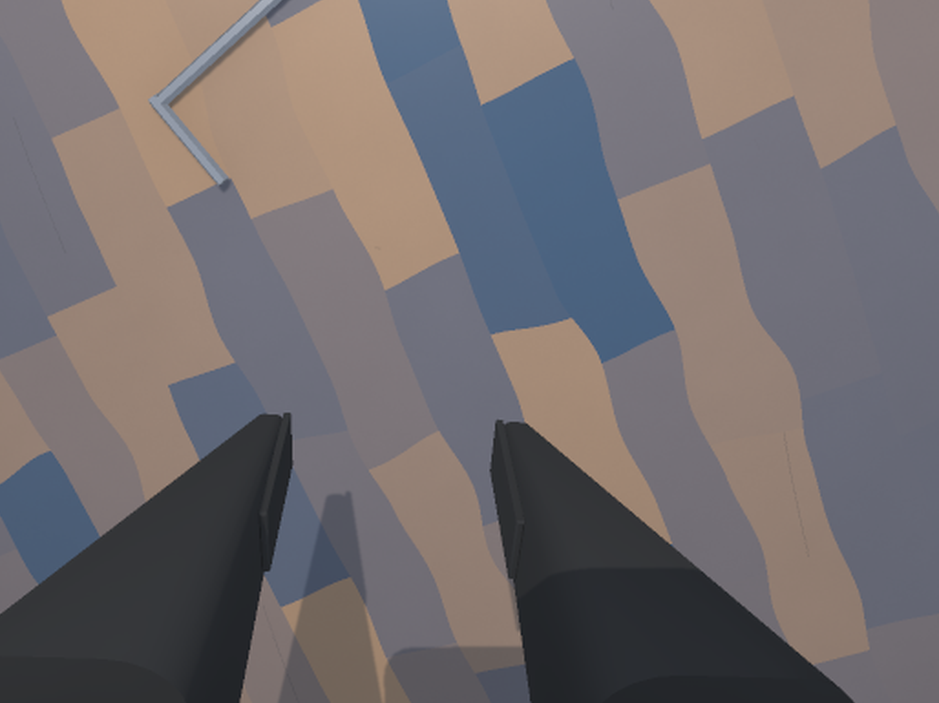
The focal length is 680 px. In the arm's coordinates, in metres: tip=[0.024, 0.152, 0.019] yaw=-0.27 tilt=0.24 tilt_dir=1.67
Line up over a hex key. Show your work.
Hex key: pixel (243, 26)
Going straight down, the gripper lands at: (409, 360)
Gap right in the picture: about -0.043 m
Gap up in the picture: about 0.084 m
Picture right, in the arm's axes = (cos(yaw), sin(yaw)) = (cos(-0.27), sin(-0.27)) = (0.964, -0.267)
Picture up, in the arm's axes = (-sin(yaw), cos(yaw)) = (0.267, 0.964)
Move = gap right * picture right + gap up * picture up = -0.043 * (0.964, -0.267) + 0.084 * (0.267, 0.964) = (-0.019, 0.092) m
Target = tip + move = (0.024, 0.152) + (-0.019, 0.092) = (0.005, 0.244) m
Length of the move = sqrt((-0.019)^2 + 0.092^2) = 0.094 m
Lined up before the move (within 0.02 m)? 0.094 >= 0.02, so no
